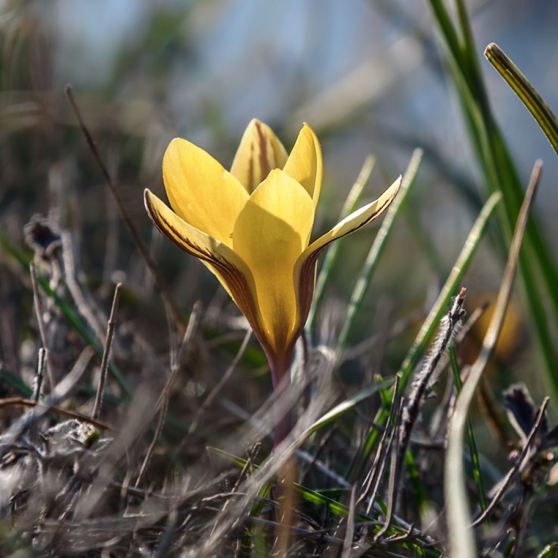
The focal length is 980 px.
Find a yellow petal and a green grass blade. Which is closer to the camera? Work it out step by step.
Yellow petal: pixel (274, 250), depth: about 17.6 cm
Green grass blade: pixel (429, 327), depth: about 20.9 cm
Compare the depths: 17.6 < 20.9
Answer: yellow petal
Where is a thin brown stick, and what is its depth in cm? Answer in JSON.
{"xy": [416, 406], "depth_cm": 18.1}
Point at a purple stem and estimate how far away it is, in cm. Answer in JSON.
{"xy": [280, 394], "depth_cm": 19.0}
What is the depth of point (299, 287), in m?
0.183
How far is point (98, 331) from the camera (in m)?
0.235
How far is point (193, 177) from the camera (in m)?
0.178
